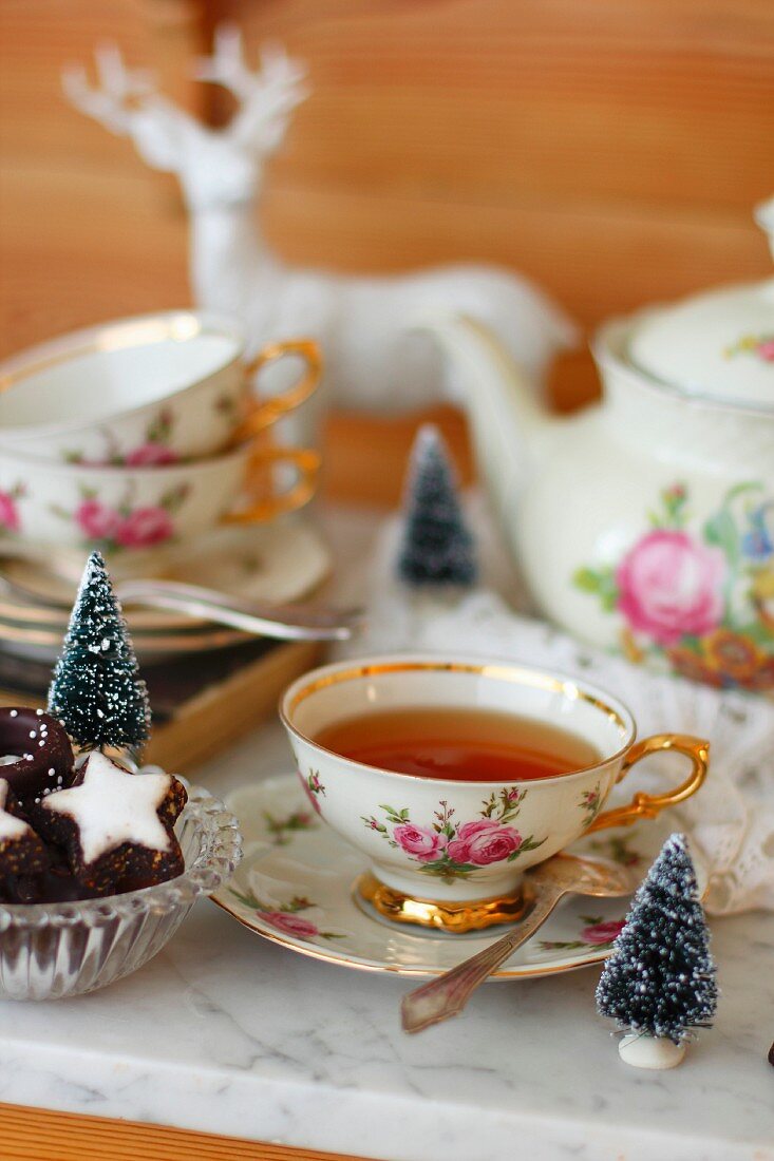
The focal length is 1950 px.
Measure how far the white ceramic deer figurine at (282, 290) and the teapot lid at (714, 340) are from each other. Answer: 10.1 inches
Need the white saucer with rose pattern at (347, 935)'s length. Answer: 5.5 inches
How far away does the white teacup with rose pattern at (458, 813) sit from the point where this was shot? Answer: 21.2 inches
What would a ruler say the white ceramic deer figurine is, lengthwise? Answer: 9.8 inches
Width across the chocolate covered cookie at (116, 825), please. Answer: 1.6 inches
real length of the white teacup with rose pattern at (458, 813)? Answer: 4.5 inches
